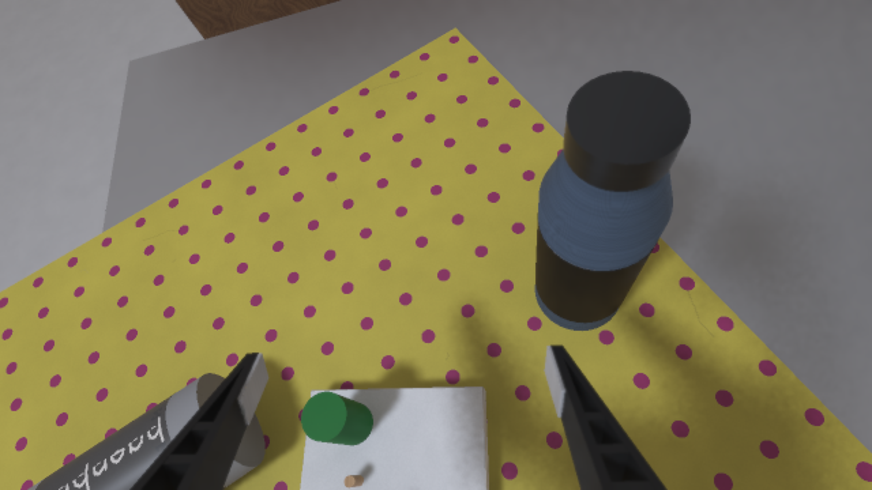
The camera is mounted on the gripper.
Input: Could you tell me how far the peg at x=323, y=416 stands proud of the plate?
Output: 3.6 cm
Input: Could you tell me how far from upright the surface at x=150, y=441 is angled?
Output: 86 deg
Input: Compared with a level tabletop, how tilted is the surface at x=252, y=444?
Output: 90 deg
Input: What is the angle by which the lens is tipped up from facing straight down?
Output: 27 deg
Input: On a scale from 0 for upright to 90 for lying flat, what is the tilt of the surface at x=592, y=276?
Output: 0 deg
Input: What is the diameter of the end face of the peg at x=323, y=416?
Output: 1.9 cm
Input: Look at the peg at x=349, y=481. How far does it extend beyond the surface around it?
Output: 1.2 cm
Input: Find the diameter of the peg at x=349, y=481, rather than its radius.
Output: 0.5 cm
